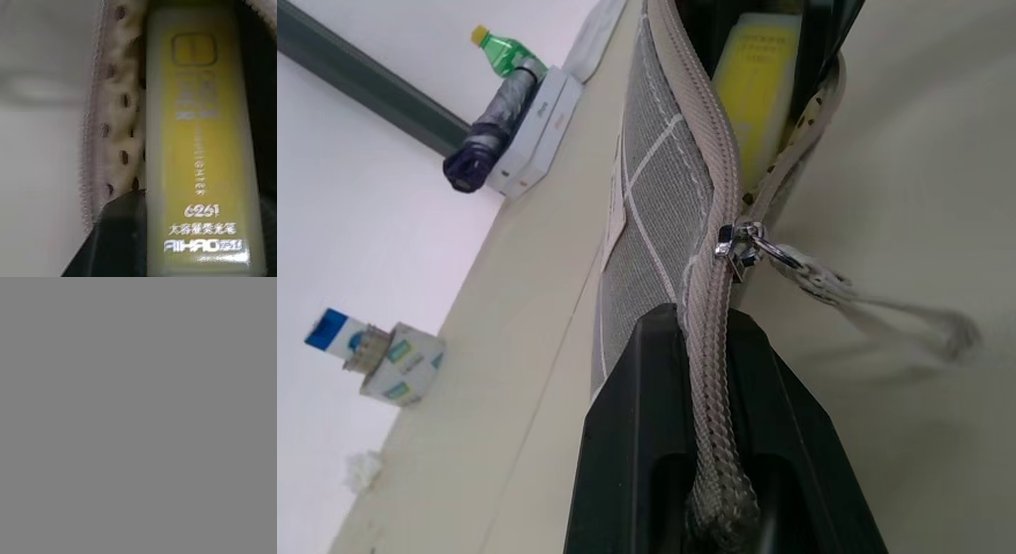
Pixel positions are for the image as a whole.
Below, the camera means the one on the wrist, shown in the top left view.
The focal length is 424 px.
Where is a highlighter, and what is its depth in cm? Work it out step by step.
Position in the image: (203, 152)
Opposite edges: (147, 130), (250, 127)
Apparent size = √((250 - 147)² + (130 - 127)²) = 103 px
Physical size ≈ 2.2 cm
Distance = focal length × physical size / apparent size = 424 × 2.2 / 103 = 9.1 cm
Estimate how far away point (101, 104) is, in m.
0.10
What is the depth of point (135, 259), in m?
0.07
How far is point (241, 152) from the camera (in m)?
0.09
